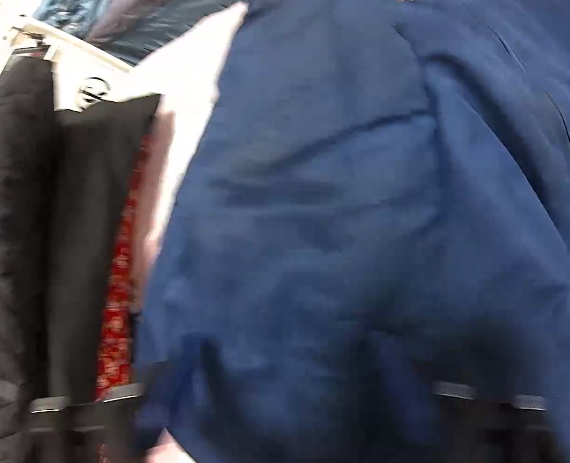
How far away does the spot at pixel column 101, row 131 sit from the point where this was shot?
Looks like 7.1 in.
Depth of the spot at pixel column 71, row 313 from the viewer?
Approximately 5.9 in.
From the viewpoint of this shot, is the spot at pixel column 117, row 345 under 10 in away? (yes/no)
yes
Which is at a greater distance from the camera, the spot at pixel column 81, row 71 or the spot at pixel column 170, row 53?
I'd go with the spot at pixel column 81, row 71.
